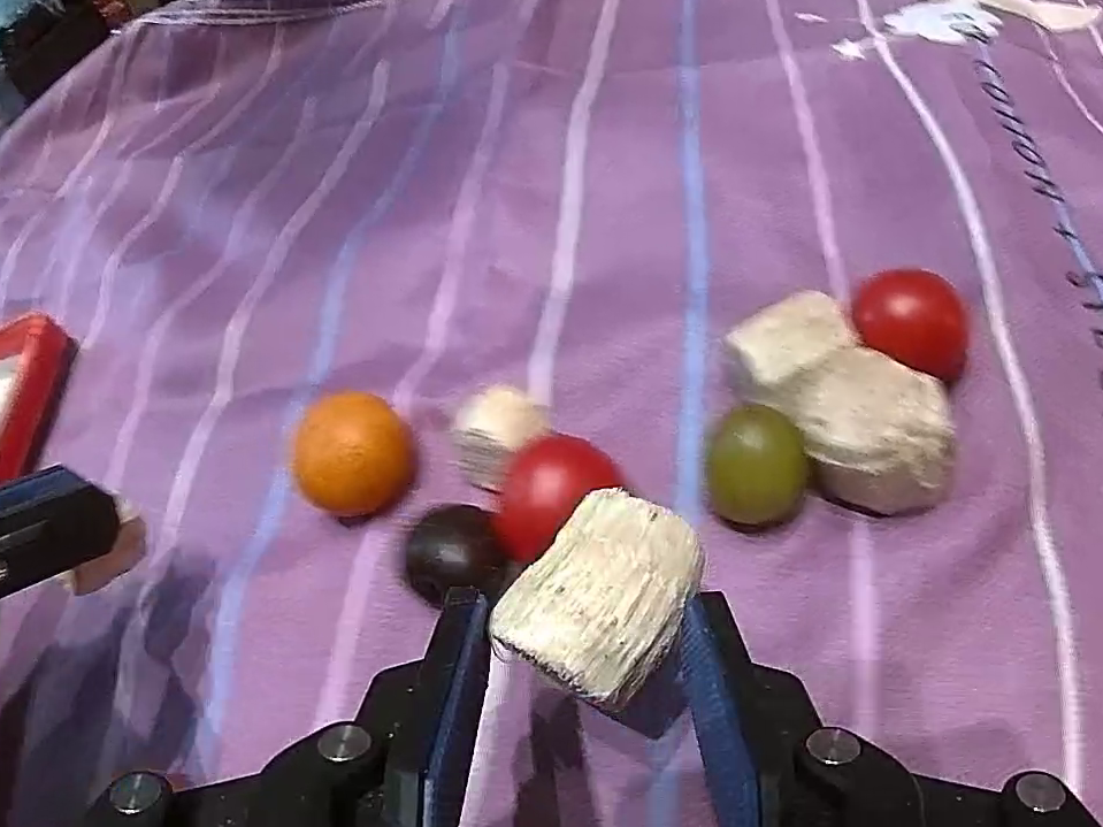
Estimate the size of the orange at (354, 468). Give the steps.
True span ≈ 3.3 cm
Endpoints: (354, 392), (354, 517)
Apparent span = 517 - 392 = 125 px
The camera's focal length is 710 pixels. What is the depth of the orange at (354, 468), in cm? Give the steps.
Depth = focal length × true span / apparent span = 710 × 3.3 / 125 = 18.7 cm
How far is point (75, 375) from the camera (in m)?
0.28
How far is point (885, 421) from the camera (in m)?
0.14
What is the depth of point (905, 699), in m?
0.13
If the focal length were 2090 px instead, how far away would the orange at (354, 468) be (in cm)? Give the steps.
Depth = focal length × true span / apparent span = 2090 × 3.3 / 125 = 55.2 cm
